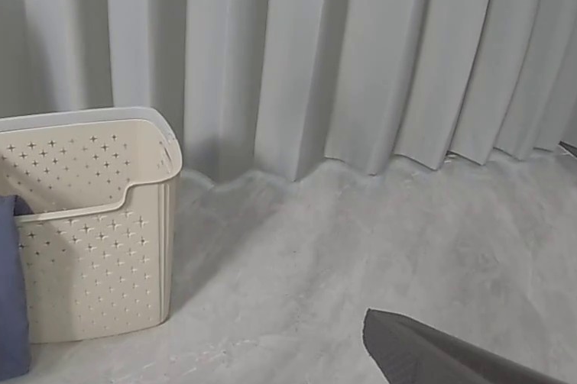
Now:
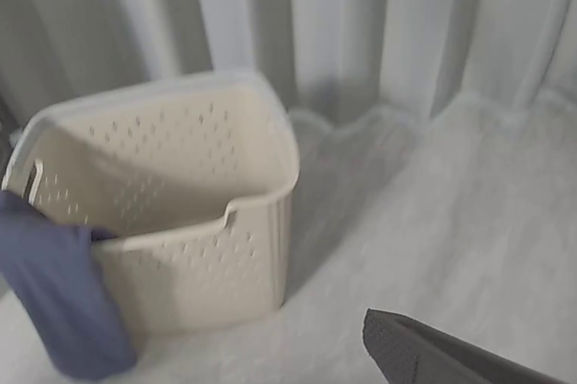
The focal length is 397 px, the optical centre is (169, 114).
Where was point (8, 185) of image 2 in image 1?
out of view
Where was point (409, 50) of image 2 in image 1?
[278, 119]
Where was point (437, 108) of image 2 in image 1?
[302, 172]
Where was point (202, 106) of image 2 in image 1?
[106, 136]
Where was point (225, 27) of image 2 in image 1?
[129, 86]
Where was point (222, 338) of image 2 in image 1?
[112, 347]
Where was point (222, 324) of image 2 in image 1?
[113, 335]
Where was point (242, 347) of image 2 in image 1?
[131, 354]
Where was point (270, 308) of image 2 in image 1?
[156, 321]
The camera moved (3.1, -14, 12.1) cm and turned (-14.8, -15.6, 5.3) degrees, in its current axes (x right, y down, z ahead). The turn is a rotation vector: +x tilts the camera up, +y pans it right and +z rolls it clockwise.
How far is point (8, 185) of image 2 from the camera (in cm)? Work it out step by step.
Same point in image 1: out of view, so can't triangulate
Estimated depth ≈ 51.7 cm
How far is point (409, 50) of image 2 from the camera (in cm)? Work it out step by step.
Same point in image 1: (278, 119)
Lens distortion: too large to triangulate
Estimated depth ≈ 77.1 cm
